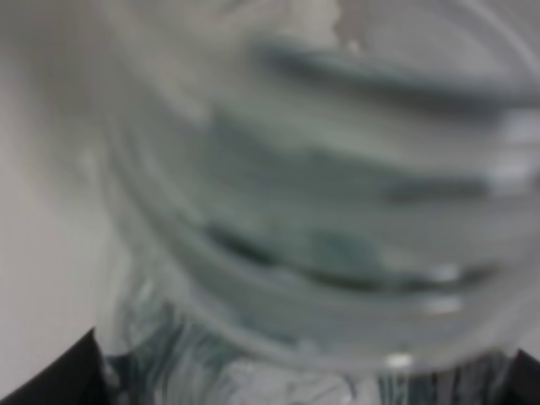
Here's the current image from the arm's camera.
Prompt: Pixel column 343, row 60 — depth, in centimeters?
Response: about 24.8 cm

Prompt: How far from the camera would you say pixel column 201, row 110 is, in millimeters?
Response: about 217 mm

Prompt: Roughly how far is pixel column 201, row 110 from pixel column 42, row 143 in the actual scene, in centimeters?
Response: about 7.0 cm

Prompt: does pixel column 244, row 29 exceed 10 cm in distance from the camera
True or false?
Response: true

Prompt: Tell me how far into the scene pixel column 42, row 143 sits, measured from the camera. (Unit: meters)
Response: about 0.167 m

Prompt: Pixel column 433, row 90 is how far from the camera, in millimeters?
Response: about 260 mm

